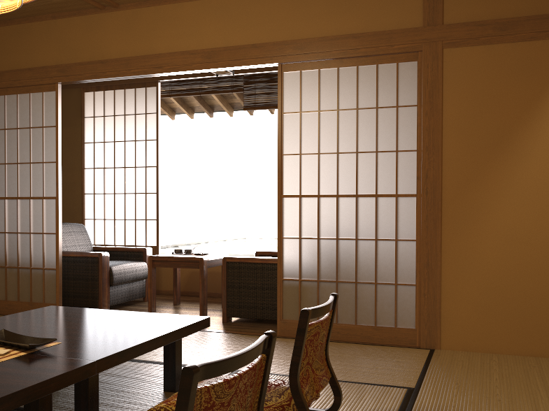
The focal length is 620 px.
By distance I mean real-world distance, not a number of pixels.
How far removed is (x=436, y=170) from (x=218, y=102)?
4.30m

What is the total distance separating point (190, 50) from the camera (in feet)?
15.1

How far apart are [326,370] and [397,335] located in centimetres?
165

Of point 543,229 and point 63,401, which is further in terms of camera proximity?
point 543,229

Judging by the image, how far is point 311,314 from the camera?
229 cm

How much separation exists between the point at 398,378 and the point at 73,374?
6.15 feet

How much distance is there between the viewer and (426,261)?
160 inches

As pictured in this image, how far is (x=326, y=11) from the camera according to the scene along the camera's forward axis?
4.30 m

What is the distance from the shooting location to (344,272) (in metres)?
7.27

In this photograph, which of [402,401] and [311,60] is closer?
[402,401]

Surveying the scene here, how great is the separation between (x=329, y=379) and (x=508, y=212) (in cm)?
189

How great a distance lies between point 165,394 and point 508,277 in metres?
2.24

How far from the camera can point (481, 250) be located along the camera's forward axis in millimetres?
3969

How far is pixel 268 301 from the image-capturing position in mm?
4790

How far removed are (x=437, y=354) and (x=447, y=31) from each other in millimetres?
2044

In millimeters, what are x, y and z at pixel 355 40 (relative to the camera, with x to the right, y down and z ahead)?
(542, -1108, 4219)

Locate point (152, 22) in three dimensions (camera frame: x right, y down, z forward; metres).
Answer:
(-0.93, -1.39, 4.74)

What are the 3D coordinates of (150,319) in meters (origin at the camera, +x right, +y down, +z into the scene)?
(-0.62, 0.57, 3.06)

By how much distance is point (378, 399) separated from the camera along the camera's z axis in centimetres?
295

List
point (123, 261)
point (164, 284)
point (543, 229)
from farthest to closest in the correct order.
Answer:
1. point (164, 284)
2. point (123, 261)
3. point (543, 229)

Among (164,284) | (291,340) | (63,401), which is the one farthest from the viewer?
(164,284)

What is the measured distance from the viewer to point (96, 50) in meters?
4.90

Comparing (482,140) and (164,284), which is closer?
(482,140)
